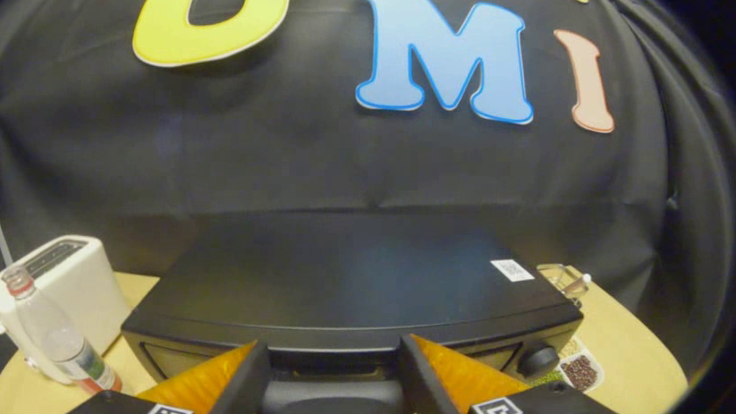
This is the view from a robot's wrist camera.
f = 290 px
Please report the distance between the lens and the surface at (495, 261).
25.6 centimeters
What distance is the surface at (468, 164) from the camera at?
49.1 centimeters
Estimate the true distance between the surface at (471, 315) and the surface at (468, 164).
37.6 centimeters
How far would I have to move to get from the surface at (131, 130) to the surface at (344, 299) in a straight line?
47.9 centimeters
